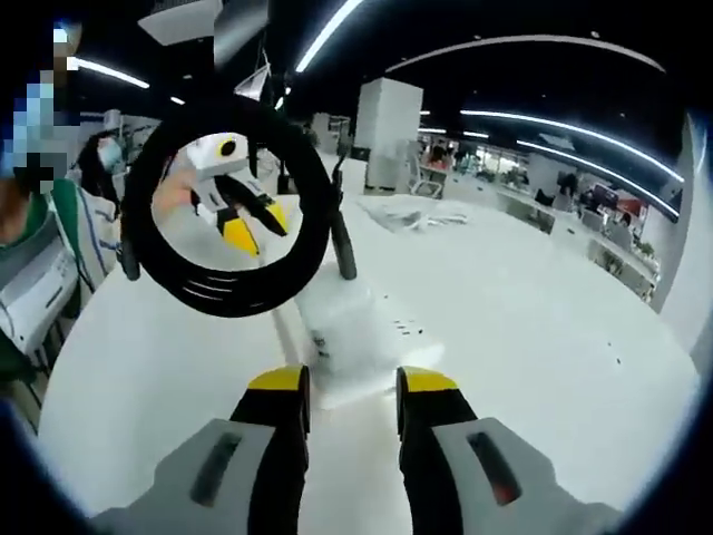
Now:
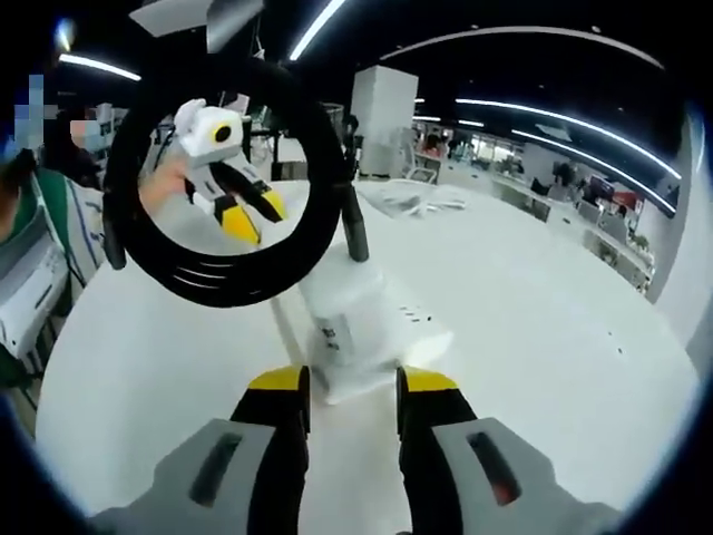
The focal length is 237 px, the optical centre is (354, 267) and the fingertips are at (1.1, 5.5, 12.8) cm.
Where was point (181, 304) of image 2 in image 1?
[187, 313]
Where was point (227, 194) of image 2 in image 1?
[230, 206]
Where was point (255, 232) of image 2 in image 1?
[255, 244]
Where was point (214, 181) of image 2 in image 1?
[218, 193]
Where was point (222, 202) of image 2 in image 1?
[224, 214]
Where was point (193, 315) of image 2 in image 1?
[197, 323]
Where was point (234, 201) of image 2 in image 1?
[236, 213]
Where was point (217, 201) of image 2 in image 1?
[220, 213]
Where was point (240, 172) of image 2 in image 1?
[244, 185]
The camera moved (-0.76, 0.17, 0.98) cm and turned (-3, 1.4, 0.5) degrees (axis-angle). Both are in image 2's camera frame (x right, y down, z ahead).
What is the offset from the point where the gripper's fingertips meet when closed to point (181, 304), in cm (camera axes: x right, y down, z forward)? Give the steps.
Match in image 1: (187, 313)
Lens distortion: too large to triangulate
Depth by eye: about 16.6 cm
Right of the camera: about -15.4 cm
Down from the camera: about 3.3 cm
From the fingertips = (right, down, depth) - fingertips = (-15.4, 3.3, 16.6) - (1.1, 5.5, 12.8) = (-16.5, -2.2, 3.8) cm
Between the fingers? no
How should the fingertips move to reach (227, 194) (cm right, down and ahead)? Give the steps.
Match in image 1: (230, 206)
Lens distortion: too large to triangulate
Depth by eye: about 22.4 cm
Right of the camera: about -13.9 cm
Down from the camera: about -8.0 cm
From the fingertips = (right, down, depth) - fingertips = (-13.9, -8.0, 22.4) - (1.1, 5.5, 12.8) = (-15.0, -13.5, 9.6) cm
Between the fingers? no
